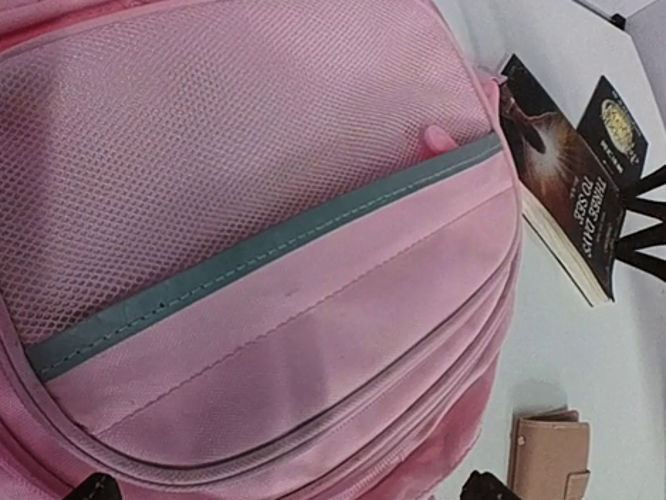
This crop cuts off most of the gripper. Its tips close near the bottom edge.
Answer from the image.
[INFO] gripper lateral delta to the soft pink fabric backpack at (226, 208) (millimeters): 22 to the left
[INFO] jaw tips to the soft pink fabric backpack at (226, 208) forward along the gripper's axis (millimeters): 74
